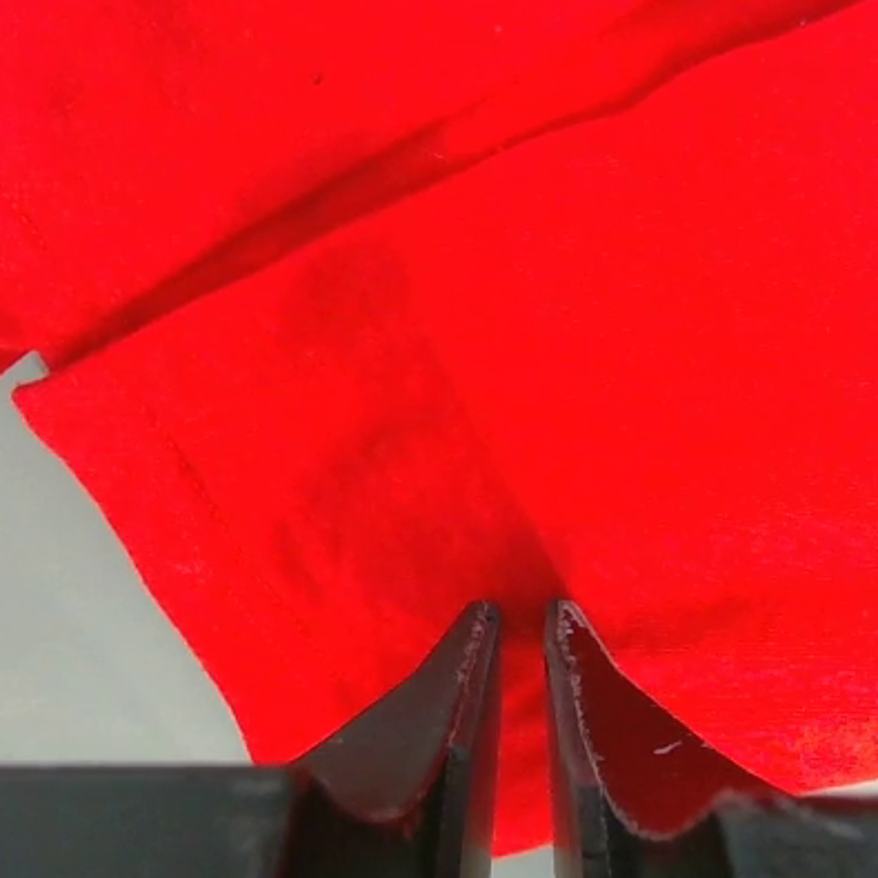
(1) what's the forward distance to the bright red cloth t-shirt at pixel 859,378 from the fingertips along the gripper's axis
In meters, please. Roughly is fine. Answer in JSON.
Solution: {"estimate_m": 0.01}
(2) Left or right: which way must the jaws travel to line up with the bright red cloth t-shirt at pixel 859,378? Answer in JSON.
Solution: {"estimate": "right"}
